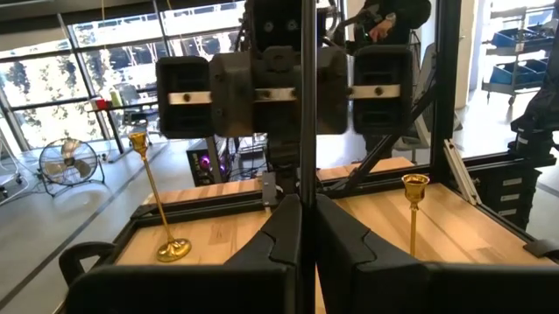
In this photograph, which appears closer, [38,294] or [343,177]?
[343,177]

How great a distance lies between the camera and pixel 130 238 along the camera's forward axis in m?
0.648

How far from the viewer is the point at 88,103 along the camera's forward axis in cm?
414.1

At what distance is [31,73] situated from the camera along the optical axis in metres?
4.004

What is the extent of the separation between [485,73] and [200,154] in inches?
147.60

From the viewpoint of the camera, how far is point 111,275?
35 mm

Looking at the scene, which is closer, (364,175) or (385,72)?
(385,72)

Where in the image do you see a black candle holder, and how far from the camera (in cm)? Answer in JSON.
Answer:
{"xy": [306, 131], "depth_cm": 10.2}

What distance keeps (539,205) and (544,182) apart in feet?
1.382

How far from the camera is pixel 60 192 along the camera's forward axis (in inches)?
130.92

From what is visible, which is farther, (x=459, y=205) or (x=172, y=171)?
(x=172, y=171)

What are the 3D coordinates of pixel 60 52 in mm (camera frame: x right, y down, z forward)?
(-3061, -1472, 3964)

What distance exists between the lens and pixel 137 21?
156.23 inches

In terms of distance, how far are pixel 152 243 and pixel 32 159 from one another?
4.639 metres

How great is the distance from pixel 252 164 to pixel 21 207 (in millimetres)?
2575

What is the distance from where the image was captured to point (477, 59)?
3642 mm

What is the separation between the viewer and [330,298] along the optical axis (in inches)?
3.02

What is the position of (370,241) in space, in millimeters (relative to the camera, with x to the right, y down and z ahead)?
(22, 20, 67)
